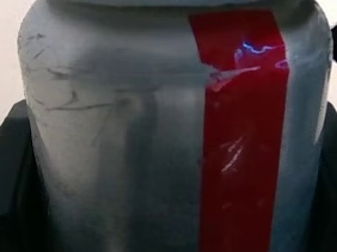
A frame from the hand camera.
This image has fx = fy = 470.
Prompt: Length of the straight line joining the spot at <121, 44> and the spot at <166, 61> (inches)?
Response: 0.3 inches

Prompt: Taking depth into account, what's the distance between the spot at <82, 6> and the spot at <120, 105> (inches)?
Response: 0.6 inches

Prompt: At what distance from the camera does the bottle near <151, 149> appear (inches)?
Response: 2.9 inches

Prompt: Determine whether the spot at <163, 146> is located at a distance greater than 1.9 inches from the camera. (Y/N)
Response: Y

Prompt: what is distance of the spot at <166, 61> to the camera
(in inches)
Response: 2.7 inches

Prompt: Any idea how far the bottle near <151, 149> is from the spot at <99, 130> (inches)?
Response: 0.3 inches

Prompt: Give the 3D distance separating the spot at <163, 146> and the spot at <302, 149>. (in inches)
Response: 1.0 inches

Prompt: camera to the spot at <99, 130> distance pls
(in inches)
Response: 2.9 inches

